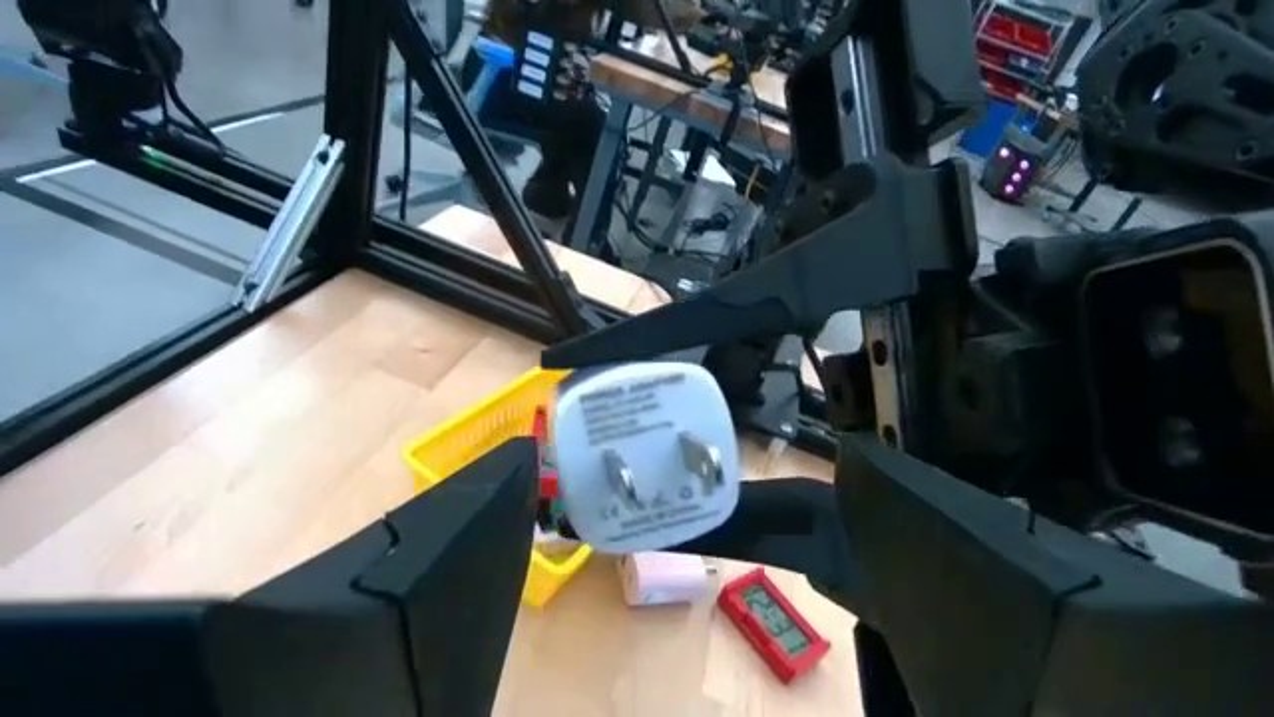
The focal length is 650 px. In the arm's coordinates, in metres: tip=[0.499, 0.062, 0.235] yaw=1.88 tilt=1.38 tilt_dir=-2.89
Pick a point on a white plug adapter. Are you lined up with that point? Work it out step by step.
White plug adapter: at (641, 459)
Spot straight below the gripper: (696, 464)
Error right in the picture ≈ -0.009 m
Error up in the picture ≈ 0.001 m
Picture right, in the arm's axes = (cos(yaw), sin(yaw)) = (cos(1.88), sin(1.88)) = (-0.304, 0.953)
Picture up, in the arm's axes = (-sin(yaw), cos(yaw)) = (-0.953, -0.304)
Move = error right × picture right + error up × picture up = -0.009 × (-0.304, 0.953) + 0.001 × (-0.953, -0.304) = (0.002, -0.009) m
Target = tip + move = (0.499, 0.062) + (0.002, -0.009) = (0.501, 0.053) m
Distance to move = √(0.002² + (-0.009)²) = 0.009 m
Lined up (within 0.02 m)? 0.009 < 0.02, so yes
